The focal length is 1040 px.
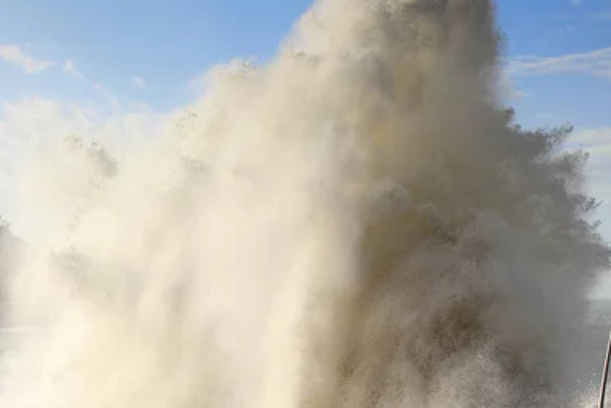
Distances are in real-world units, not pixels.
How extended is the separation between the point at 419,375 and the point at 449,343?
1.67m

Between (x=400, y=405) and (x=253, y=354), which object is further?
(x=253, y=354)

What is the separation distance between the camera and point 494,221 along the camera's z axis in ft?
131

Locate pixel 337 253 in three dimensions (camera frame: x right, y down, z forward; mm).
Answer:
(1200, 1863, 39401)

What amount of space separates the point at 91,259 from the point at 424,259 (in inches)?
881

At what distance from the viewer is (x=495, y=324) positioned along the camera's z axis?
37347 millimetres

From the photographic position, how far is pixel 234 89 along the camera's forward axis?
49.5m

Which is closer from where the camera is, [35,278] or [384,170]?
[384,170]

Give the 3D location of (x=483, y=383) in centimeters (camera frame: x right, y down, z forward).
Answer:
(596, 602, 3493)

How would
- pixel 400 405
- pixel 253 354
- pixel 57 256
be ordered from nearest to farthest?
pixel 400 405, pixel 253 354, pixel 57 256

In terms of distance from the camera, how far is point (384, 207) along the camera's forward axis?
39.6 meters

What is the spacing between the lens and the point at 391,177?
41157 millimetres

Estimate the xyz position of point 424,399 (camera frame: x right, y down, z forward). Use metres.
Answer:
(4.11, 6.74, 35.84)

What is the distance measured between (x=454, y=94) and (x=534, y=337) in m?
11.3

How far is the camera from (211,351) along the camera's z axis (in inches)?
1822

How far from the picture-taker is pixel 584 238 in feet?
152

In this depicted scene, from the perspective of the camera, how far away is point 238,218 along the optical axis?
147 ft

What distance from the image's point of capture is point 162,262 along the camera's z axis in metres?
49.9

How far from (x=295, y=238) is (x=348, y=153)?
4.00 m

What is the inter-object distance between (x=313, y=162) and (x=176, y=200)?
36.6 ft

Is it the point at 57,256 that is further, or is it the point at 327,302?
the point at 57,256

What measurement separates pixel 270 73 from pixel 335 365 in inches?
567

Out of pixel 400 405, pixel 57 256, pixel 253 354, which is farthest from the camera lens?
pixel 57 256
